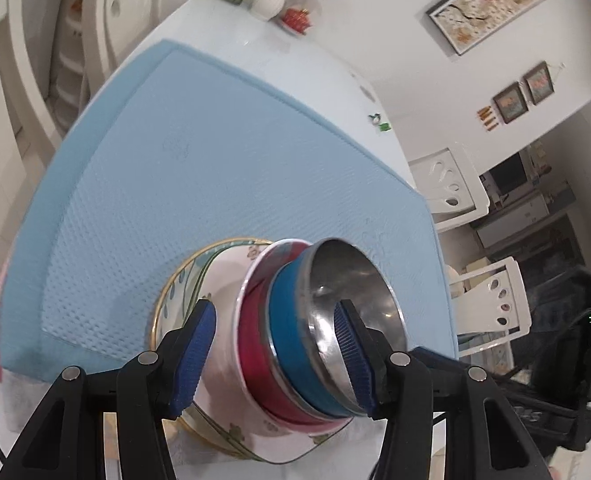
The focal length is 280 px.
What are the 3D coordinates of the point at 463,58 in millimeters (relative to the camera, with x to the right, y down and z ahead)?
(772, -792, 842)

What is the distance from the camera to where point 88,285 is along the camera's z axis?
0.548ft

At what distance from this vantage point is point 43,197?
15.8cm

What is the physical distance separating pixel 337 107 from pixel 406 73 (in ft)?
2.061

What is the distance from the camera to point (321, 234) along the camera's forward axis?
0.371 metres

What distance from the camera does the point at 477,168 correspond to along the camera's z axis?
4.872 feet

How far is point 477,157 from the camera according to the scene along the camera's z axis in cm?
139.6

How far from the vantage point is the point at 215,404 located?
0.495 feet

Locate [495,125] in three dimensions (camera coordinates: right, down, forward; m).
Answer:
(1.166, -0.641, 1.156)

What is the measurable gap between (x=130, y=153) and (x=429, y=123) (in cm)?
140.0

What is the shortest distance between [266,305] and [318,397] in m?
0.056

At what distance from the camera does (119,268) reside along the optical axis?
0.191 metres

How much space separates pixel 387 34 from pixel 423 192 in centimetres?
65.7

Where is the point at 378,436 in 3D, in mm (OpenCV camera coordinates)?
(122, 276, 298)

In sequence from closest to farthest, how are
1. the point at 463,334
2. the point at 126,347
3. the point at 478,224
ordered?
the point at 126,347, the point at 463,334, the point at 478,224

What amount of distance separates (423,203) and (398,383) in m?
0.735

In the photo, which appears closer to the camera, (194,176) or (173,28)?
(194,176)

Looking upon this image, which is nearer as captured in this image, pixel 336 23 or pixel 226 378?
pixel 226 378

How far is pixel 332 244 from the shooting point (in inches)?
6.64

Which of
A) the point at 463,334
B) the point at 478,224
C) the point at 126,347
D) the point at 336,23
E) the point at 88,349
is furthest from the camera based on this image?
the point at 478,224

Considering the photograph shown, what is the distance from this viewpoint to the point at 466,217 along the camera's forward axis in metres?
0.857

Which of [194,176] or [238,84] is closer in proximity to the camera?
[194,176]

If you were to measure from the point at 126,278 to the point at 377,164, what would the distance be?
55.7 centimetres
